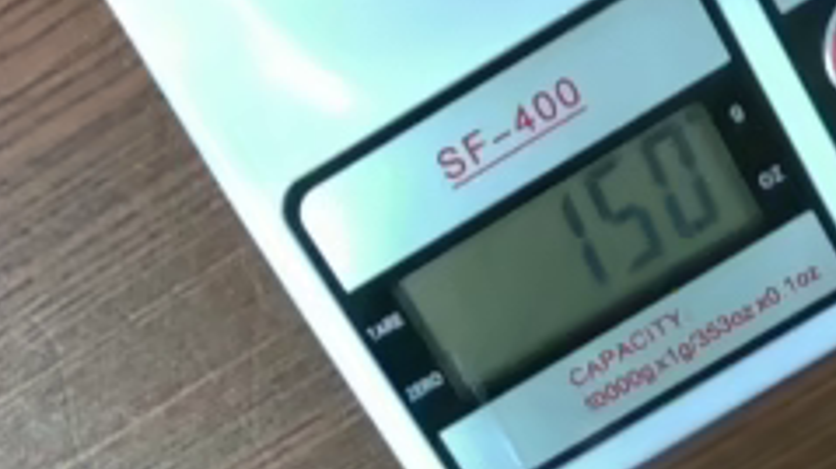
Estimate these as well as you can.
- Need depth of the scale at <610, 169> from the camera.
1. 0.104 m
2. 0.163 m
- 2
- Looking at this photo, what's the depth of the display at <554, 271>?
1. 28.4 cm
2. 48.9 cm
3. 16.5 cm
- 3
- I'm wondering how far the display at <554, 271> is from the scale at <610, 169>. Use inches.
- 0.7 in
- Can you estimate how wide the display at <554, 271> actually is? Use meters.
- 0.021 m
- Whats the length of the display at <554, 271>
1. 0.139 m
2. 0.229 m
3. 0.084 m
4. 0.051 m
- 4
